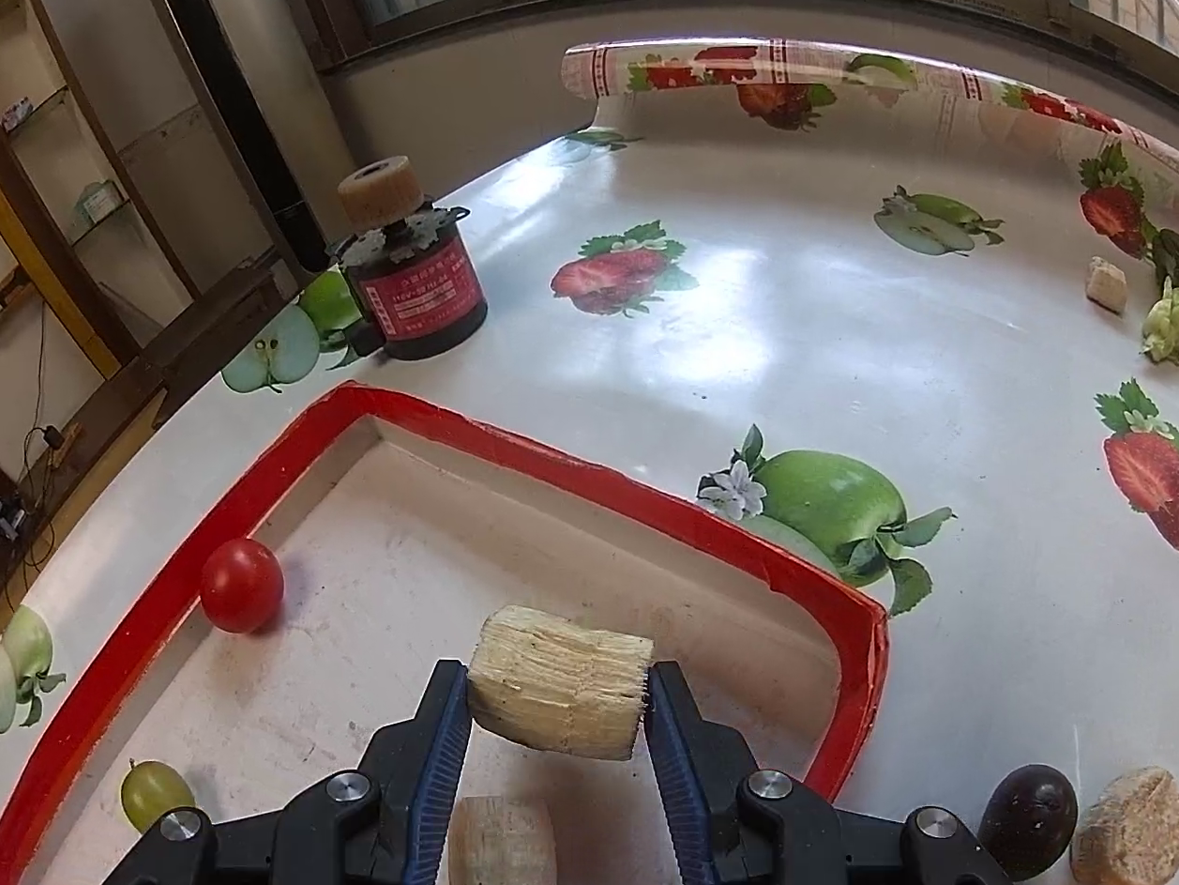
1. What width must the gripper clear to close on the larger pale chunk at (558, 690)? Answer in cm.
3.8 cm
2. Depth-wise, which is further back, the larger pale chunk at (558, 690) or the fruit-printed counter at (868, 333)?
the fruit-printed counter
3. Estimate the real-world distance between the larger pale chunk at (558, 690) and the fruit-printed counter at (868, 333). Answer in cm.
19.4 cm
